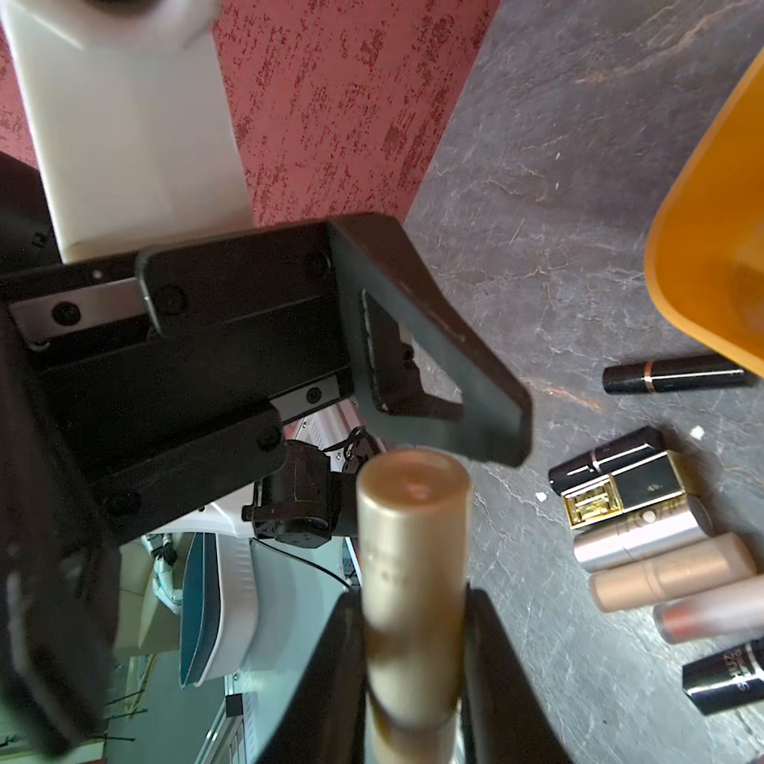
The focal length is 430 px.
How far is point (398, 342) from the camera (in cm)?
13.5
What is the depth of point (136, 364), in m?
0.114
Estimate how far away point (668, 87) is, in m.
0.315
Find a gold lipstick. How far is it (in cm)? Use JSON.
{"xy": [414, 523], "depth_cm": 7.0}
